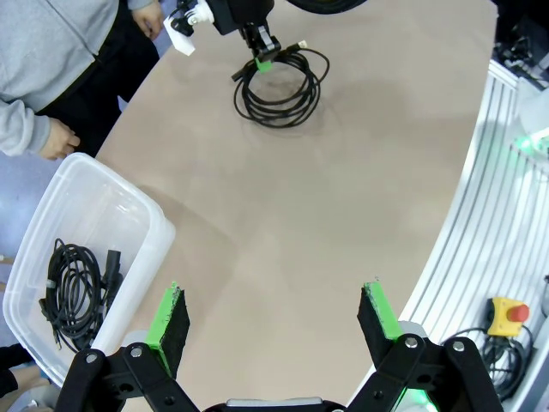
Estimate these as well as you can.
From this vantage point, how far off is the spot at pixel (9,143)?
44.6cm from the camera.
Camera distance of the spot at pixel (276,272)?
45.7cm from the camera.
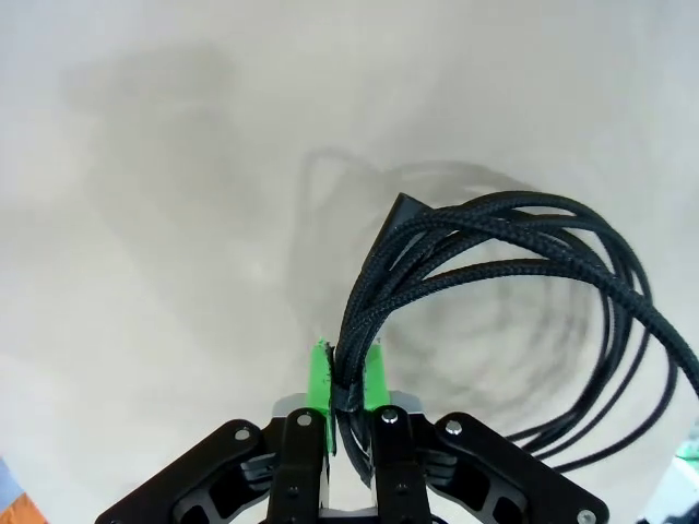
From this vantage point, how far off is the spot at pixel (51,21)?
12.3cm from the camera.
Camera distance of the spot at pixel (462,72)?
14.4cm from the camera.
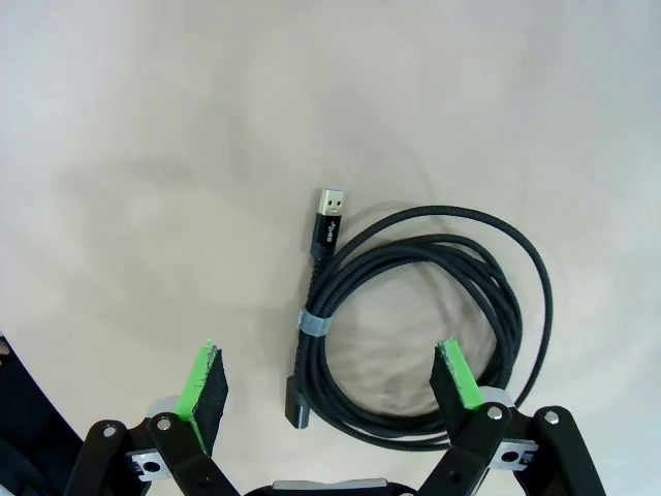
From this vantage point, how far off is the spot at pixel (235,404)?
21.7cm from the camera.
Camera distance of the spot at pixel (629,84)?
17.1cm from the camera.
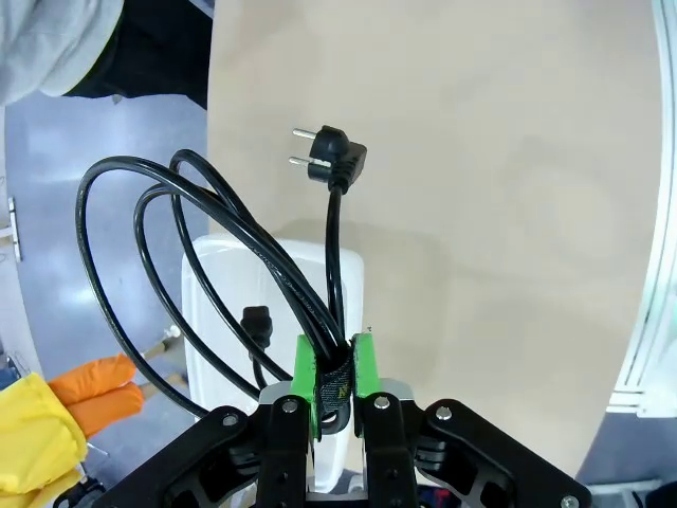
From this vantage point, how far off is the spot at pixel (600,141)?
35.2cm from the camera.
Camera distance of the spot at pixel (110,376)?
144.1cm from the camera.
